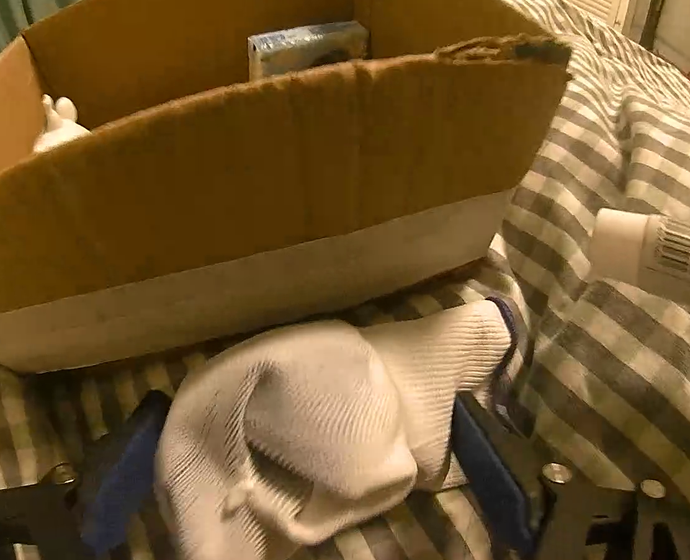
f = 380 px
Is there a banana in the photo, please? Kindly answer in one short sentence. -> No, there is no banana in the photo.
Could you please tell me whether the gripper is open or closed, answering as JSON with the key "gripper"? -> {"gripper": "open"}
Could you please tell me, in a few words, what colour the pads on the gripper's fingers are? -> Dark blue
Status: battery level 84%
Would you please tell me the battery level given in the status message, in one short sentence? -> The battery level is 84%.
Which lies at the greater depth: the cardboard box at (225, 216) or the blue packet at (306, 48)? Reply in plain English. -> Given the cardboard box at (225, 216) and the blue packet at (306, 48), the farther one from the lens is the blue packet.
